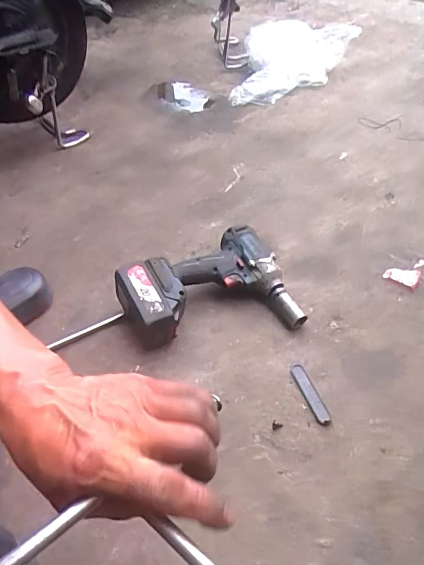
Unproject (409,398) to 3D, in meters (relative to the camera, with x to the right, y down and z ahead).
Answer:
(0.264, 0.155, 0.577)

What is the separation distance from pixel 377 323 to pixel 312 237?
0.224 m

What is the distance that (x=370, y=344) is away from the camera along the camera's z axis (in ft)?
2.090

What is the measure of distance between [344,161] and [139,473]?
3.085 ft

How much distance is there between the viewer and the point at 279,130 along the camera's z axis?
107.9 cm

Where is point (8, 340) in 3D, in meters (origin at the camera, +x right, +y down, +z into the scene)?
(-0.142, 0.040, 0.302)

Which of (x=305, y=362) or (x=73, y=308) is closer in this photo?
(x=305, y=362)

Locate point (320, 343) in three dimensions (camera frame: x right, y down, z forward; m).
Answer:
(0.161, 0.091, 0.640)

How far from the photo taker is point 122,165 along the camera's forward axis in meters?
1.013

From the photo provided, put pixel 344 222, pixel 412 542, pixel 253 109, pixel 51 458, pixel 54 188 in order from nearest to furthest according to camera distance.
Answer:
pixel 51 458, pixel 412 542, pixel 344 222, pixel 54 188, pixel 253 109

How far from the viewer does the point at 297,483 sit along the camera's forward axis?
50.5 cm

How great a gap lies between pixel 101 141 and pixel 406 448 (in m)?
1.032

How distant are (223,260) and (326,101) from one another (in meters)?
0.754

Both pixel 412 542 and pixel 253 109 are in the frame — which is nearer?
pixel 412 542

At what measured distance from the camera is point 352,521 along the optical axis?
47.4 cm

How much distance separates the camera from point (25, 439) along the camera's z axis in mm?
258

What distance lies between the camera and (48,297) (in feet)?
2.207

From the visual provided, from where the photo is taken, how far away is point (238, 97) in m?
1.320

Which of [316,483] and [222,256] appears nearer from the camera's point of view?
[316,483]

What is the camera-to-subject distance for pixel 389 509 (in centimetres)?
48.2

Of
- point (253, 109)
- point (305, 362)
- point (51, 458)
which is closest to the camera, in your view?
point (51, 458)

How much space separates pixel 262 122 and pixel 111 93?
449 millimetres

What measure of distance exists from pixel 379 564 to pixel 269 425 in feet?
0.596
